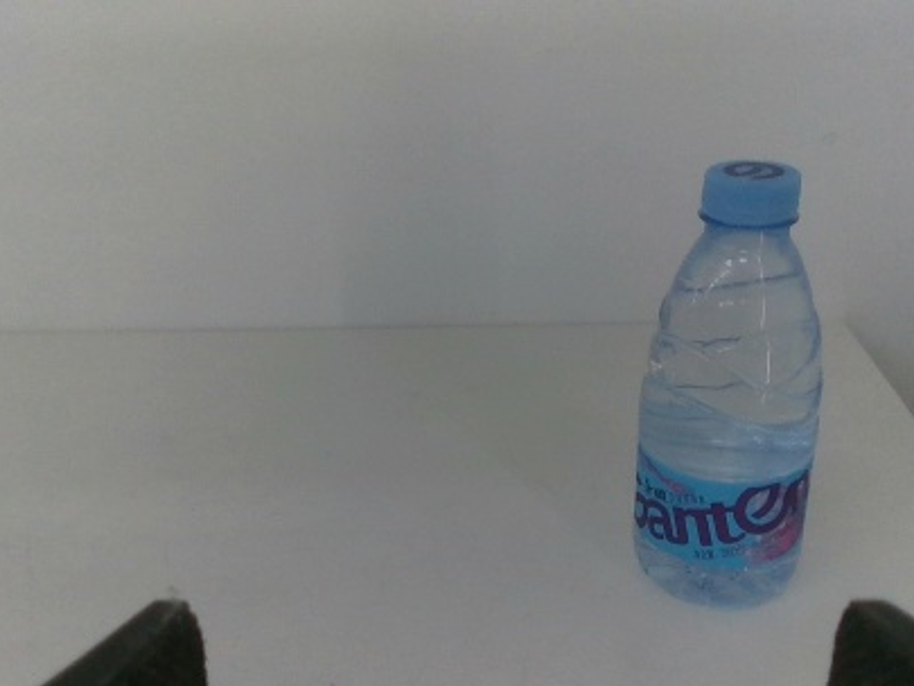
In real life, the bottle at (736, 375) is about 17 centimeters long.
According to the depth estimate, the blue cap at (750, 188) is 34 centimeters from the camera.
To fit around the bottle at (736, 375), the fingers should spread 6 centimeters.
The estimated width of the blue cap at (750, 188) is 3 centimeters.
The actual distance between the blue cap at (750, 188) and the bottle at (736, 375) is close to 7 centimeters.
